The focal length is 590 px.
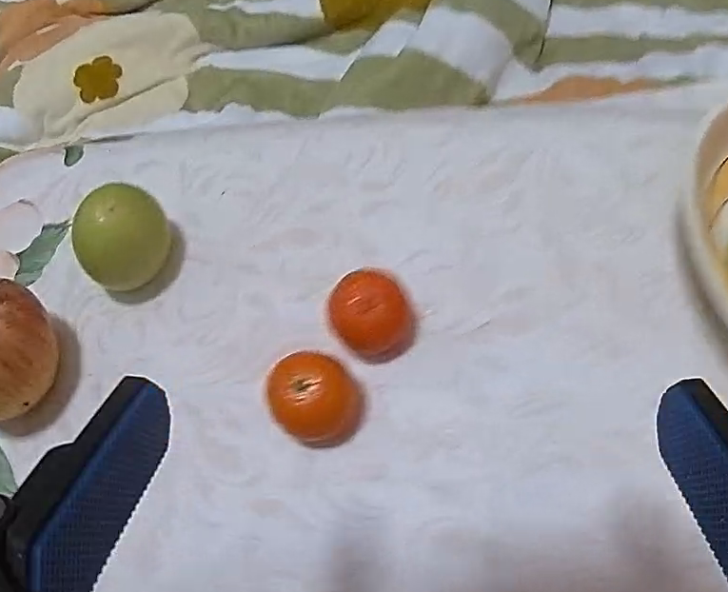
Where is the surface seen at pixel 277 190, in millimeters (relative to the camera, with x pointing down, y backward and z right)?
(-57, -315, -48)

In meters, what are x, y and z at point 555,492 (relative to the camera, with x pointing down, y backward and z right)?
(0.082, -0.220, 0.076)

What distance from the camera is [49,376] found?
261mm

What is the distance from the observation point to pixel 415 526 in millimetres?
224

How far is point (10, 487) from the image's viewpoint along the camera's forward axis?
255 mm

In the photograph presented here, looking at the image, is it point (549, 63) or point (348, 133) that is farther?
point (549, 63)

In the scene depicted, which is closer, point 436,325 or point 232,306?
point 436,325

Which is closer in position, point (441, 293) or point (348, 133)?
point (441, 293)

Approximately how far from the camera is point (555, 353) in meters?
0.248

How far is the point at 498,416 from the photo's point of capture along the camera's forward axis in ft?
0.785

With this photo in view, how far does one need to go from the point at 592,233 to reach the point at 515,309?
0.058 m

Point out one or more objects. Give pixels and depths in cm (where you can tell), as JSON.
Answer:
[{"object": "green apple", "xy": [120, 235], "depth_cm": 26.7}, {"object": "cream bowl", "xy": [713, 257]}, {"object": "cloth-covered table", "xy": [503, 523], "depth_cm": 21.8}, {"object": "crumpled green-striped floral quilt", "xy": [389, 0], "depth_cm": 62.5}]

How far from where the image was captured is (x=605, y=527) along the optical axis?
0.685 feet

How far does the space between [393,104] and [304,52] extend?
0.210 meters

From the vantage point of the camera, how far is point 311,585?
218 millimetres

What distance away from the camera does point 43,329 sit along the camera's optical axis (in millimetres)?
257

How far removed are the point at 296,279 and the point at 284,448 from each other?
84mm

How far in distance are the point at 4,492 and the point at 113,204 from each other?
165mm
